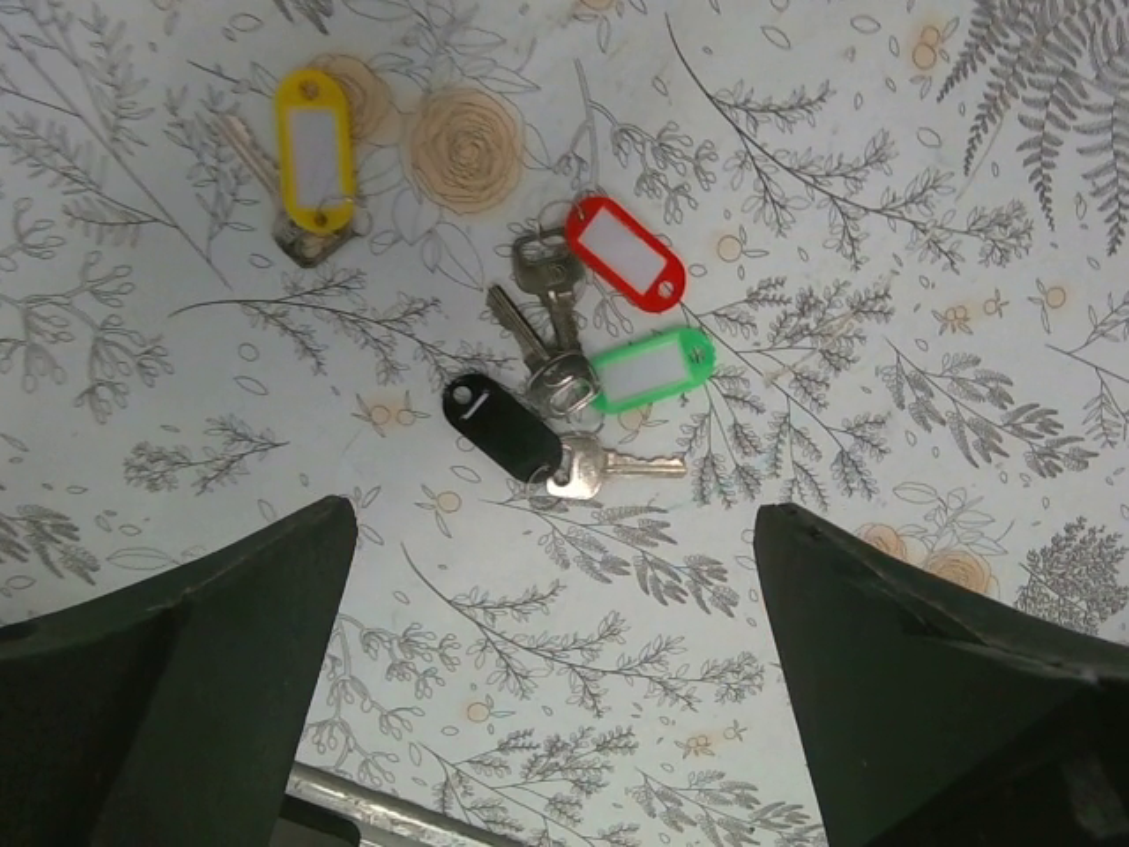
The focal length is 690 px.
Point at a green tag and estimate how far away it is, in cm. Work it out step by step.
Position in the image: (650, 371)
Edges: (600, 385), (713, 349)
Size in pixels = sqrt((713 - 600)**2 + (385 - 349)**2) = 119 px
Physical size ~ 4.2 cm
Depth = focal length * physical size / size in pixels = 690 * 4.2 / 119 = 24.4 cm
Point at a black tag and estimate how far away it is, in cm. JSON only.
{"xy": [498, 424], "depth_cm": 24.2}
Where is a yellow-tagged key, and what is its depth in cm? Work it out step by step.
Position in the image: (316, 150)
Edges: (310, 69), (321, 238)
Size in pixels = sqrt((321 - 310)**2 + (238 - 69)**2) = 169 px
Physical size ~ 5.1 cm
Depth = focal length * physical size / size in pixels = 690 * 5.1 / 169 = 20.8 cm
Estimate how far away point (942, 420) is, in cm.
27.0
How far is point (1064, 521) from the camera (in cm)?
28.9
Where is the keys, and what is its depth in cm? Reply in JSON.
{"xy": [567, 374], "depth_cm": 24.3}
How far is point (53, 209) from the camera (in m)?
0.211
